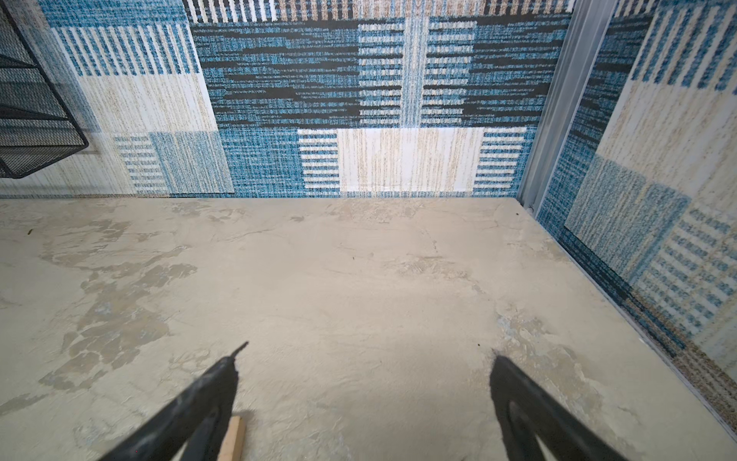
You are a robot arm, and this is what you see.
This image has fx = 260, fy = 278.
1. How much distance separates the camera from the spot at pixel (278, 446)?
17.9 centimeters, roughly.
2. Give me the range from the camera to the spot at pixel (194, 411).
Estimated at 7.2 centimeters.
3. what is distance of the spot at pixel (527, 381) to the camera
About 7.9 centimeters.
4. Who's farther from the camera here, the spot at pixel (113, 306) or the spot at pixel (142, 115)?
Probably the spot at pixel (142, 115).
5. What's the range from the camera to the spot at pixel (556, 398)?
Looks like 20.1 centimeters.
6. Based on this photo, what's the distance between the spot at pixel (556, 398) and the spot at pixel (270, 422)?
That's roughly 21.8 centimeters.
